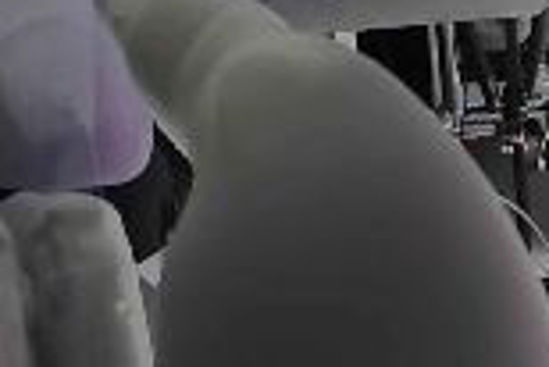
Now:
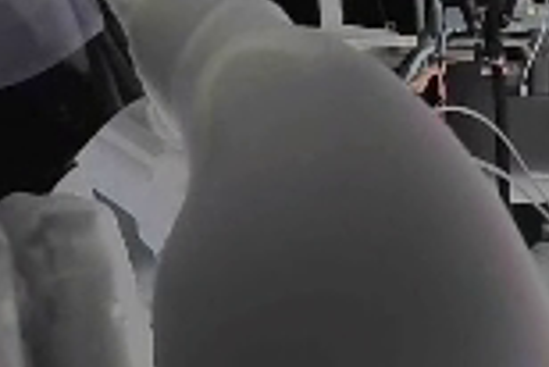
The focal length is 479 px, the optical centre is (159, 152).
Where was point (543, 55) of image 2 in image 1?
out of view
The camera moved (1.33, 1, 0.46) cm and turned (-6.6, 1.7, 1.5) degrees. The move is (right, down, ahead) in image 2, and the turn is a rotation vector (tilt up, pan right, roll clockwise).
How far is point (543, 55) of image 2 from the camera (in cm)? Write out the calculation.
In image 1: out of view, so can't triangulate
Depth by eye ≈ 115.2 cm
